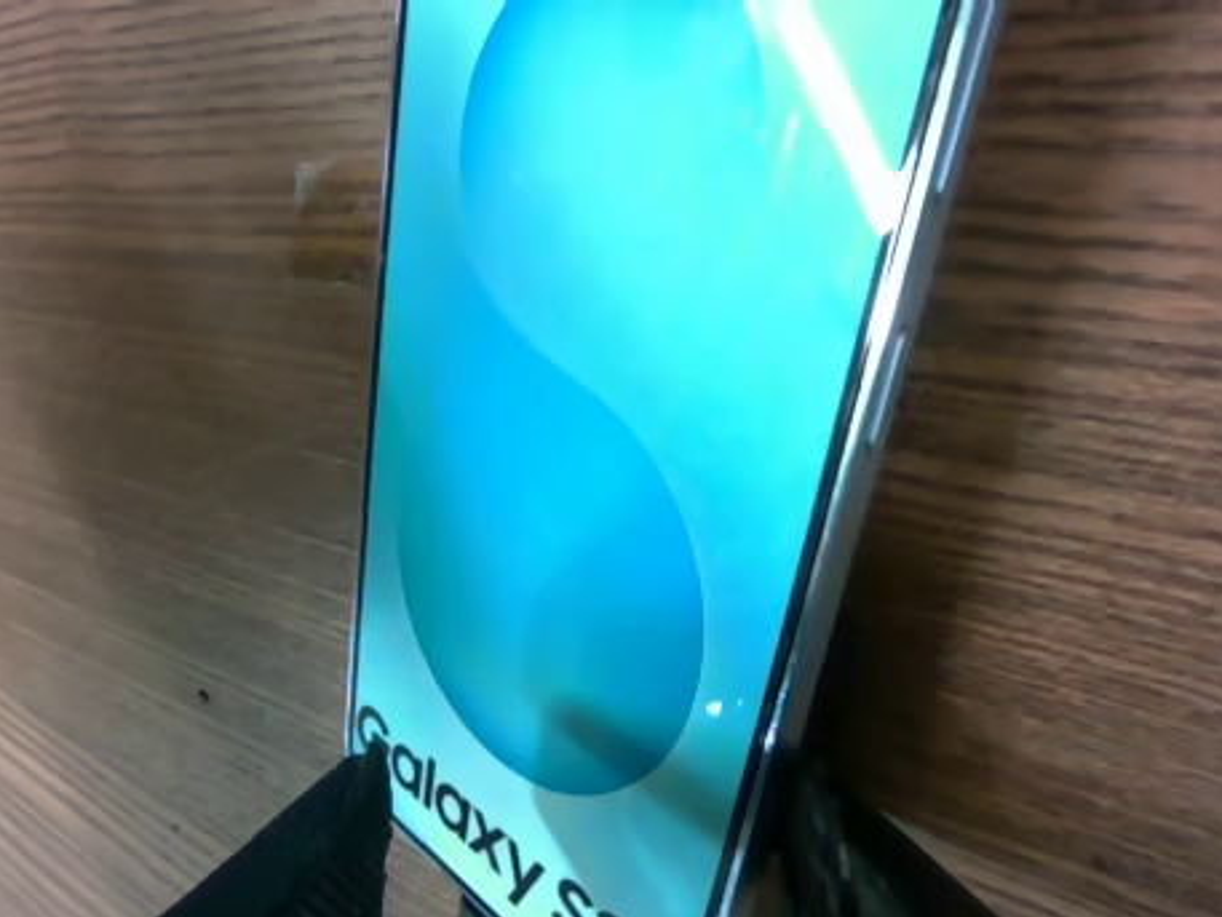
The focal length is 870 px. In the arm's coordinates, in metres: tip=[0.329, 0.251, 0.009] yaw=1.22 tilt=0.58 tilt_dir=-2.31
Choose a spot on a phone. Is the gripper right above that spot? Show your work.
Phone: at (675, 159)
Where the gripper would land: (592, 789)
Error right in the image ≈ 0.008 m
Error up in the image ≈ 0.067 m
Image right, in the arm's axes = (cos(yaw), sin(yaw)) = (cos(1.22), sin(1.22)) = (0.344, 0.939)
Image up, in the arm's axes = (-sin(yaw), cos(yaw)) = (-0.939, 0.344)
Move = error right × image right + error up × image up = 0.008 × (0.344, 0.939) + 0.067 × (-0.939, 0.344) = (-0.060, 0.031) m
New position = tip + move = (0.329, 0.251) + (-0.060, 0.031) = (0.269, 0.282) m
Distance to move = √((-0.060)² + 0.031²) = 0.068 m
Lined up (within 0.02 m)? 0.068 ≥ 0.02, so no
